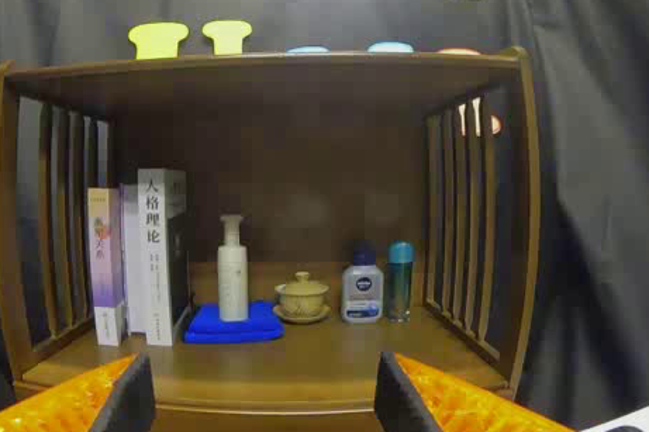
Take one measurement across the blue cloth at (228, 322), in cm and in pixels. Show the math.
Actual span ≈ 12.6 cm
Endpoints: (189, 326), (278, 319)
Apparent span = √((278 - 189)² + (326 - 319)²) = 89 px
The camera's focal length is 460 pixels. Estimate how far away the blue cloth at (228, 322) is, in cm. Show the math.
Distance = focal length · actual span / apparent span = 460 · 12.6 / 89 = 65.1 cm
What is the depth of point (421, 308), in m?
0.736
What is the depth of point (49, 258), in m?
0.530
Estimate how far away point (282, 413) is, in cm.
40.2
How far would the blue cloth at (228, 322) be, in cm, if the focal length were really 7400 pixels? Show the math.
Distance = focal length · actual span / apparent span = 7400 · 12.6 / 89 = 1047.6 cm
